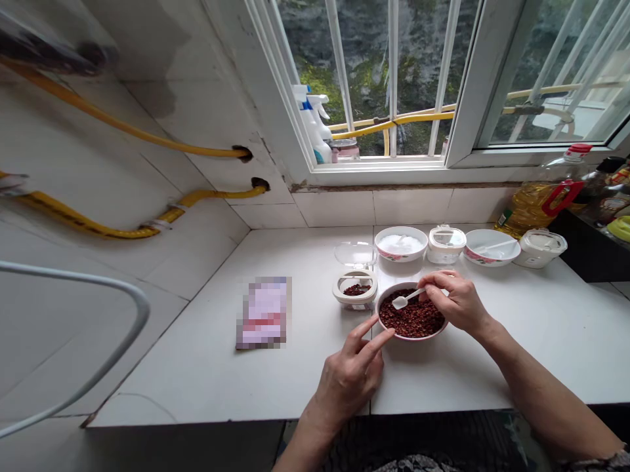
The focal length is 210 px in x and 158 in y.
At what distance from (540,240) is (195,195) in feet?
2.351

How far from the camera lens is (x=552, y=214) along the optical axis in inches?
12.09

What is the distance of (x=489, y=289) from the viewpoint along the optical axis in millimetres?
346

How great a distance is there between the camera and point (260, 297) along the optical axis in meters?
0.462

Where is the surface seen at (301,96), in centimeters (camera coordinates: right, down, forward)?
(-2.4, -39.4, 47.8)

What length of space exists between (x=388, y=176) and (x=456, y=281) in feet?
1.192

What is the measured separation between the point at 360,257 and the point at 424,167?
0.335 meters

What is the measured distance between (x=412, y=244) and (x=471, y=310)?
0.744 feet

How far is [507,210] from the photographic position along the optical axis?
383 millimetres

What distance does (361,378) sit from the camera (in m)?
0.248

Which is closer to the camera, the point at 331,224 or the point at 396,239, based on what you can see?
the point at 396,239

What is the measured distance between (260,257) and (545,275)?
66.8cm

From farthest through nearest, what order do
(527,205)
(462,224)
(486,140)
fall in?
(462,224)
(486,140)
(527,205)

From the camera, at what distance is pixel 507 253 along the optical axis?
34.6 centimetres

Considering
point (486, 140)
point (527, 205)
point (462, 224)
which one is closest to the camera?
point (527, 205)

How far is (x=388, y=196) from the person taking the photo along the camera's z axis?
1.607 ft

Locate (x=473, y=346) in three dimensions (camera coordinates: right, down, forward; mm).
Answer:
(242, 235, 262)

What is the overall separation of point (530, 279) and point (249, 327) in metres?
0.592

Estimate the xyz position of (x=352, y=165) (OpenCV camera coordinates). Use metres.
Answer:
(0.095, -0.243, 0.531)

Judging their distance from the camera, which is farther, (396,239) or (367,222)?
(367,222)

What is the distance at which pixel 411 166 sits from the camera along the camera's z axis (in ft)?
1.527

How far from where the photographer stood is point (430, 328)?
0.273 metres

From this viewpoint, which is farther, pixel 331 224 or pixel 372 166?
pixel 331 224
